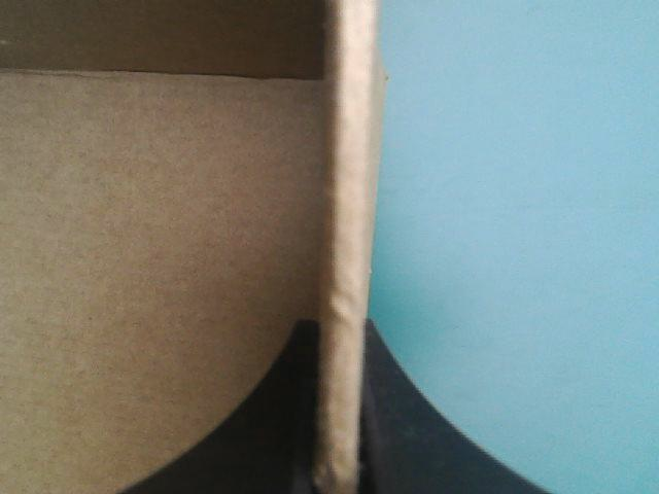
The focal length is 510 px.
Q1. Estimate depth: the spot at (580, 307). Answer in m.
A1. 0.202m

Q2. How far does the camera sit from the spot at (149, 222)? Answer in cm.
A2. 18.3cm

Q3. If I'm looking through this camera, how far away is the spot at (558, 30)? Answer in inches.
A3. 7.6in

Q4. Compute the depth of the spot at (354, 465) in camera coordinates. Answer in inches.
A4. 3.2in

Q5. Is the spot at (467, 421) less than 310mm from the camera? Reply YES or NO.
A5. YES

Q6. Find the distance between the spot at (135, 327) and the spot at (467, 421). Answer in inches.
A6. 5.3in

